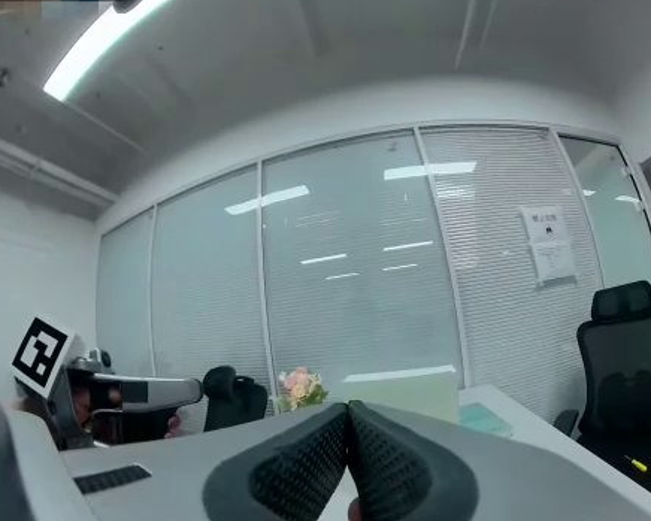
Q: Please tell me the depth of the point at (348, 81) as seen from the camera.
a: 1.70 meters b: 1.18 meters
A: a: 1.70 meters
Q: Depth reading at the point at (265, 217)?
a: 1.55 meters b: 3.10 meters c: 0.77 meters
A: a: 1.55 meters
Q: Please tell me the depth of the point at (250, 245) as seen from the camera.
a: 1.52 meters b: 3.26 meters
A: a: 1.52 meters
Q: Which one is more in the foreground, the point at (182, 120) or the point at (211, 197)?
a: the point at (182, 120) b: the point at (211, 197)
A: b: the point at (211, 197)
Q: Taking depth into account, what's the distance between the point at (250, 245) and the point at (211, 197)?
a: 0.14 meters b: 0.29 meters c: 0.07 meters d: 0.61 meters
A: d: 0.61 meters
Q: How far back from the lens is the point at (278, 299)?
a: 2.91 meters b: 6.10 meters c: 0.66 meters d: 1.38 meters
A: d: 1.38 meters
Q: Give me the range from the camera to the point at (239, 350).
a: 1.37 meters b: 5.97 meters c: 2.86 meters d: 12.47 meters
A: a: 1.37 meters
